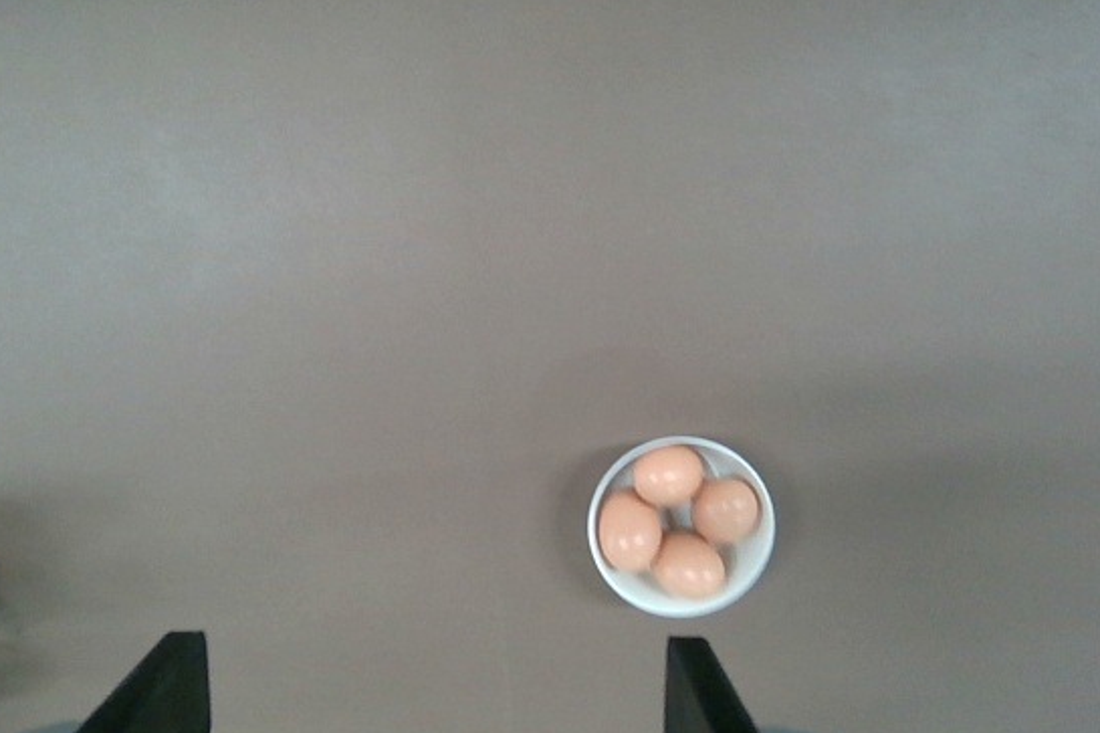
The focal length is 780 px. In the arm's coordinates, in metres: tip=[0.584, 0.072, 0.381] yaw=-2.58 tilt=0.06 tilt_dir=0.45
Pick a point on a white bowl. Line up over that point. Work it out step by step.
White bowl: pixel (747, 574)
Where the gripper would land: (506, 394)
Error right in the picture ~ 0.157 m
Error up in the picture ~ -0.114 m
Picture right, in the arm's axes = (cos(yaw), sin(yaw)) = (cos(-2.58), sin(-2.58)) = (-0.846, -0.533)
Picture up, in the arm's axes = (-sin(yaw), cos(yaw)) = (0.533, -0.846)
Move = error right * picture right + error up * picture up = 0.157 * (-0.846, -0.533) + (-0.114) * (0.533, -0.846) = (-0.194, 0.013) m
New position = tip + move = (0.584, 0.072) + (-0.194, 0.013) = (0.390, 0.085) m
Length of the move = sqrt((-0.194)**2 + 0.013**2) = 0.194 m
Already lined up (within 0.02 m)? 0.194 >= 0.02, so no
